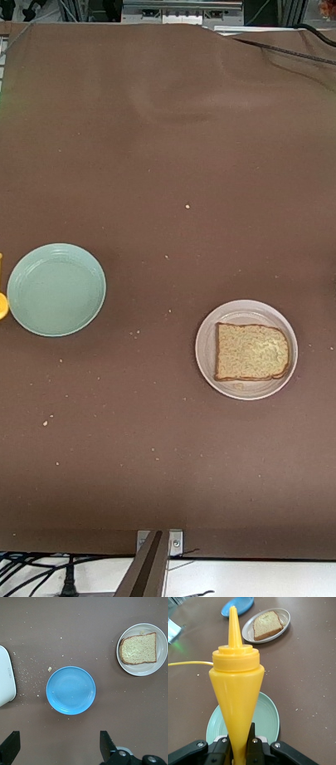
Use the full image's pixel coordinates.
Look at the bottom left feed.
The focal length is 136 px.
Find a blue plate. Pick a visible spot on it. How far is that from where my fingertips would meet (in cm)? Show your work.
Where the fingertips would meet: pixel (60, 733), depth ≈ 16.4 cm
Blue plate: pixel (71, 690), depth ≈ 56.0 cm
Ahead = object depth - fingertip depth = 56.0 - 16.4 = 39.6 cm
Right of the fingertips ≈ 1.9 cm
Down from the fingertips ≈ -3.0 cm
Straight-line distance = sqrt(ahead^2 + right^2 + down^2) = sqrt(39.6^2 + 1.9^2 + (-3.0)^2) = 39.8 cm
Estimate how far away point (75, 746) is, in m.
0.603
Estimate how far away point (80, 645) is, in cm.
53.9
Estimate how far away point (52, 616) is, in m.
0.523
